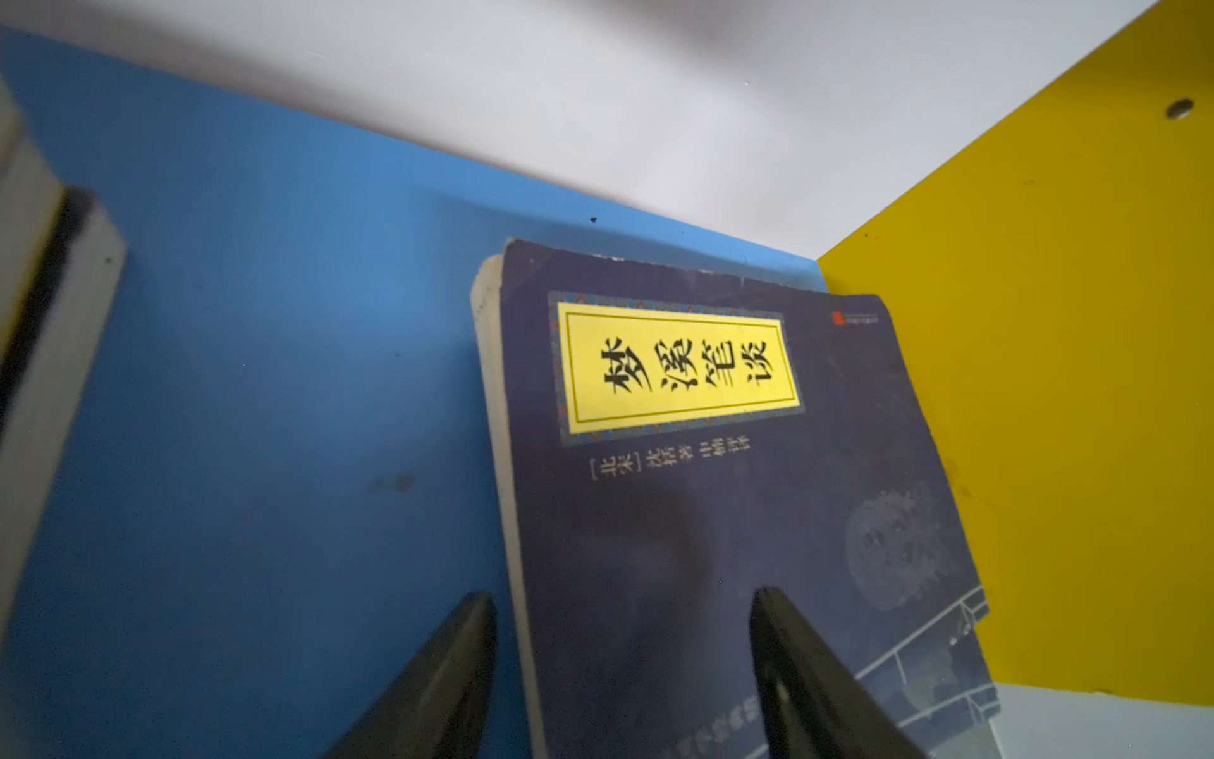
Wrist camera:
the pale-yellow label @ (651, 367) depth: 12 centimetres.
the pale-yellow label @ (651, 367) est. width: 3 centimetres.
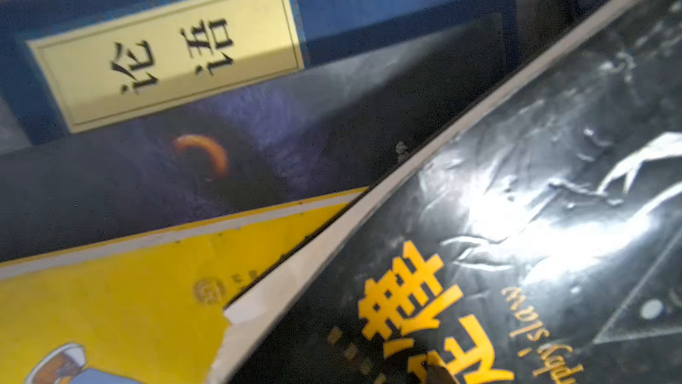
the pale-yellow label @ (123, 68) depth: 12 centimetres.
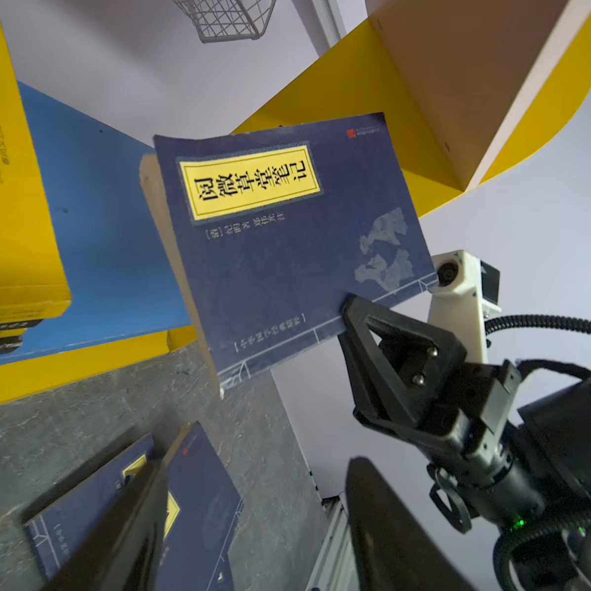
the pale-yellow title label @ (240, 183) depth: 18 centimetres.
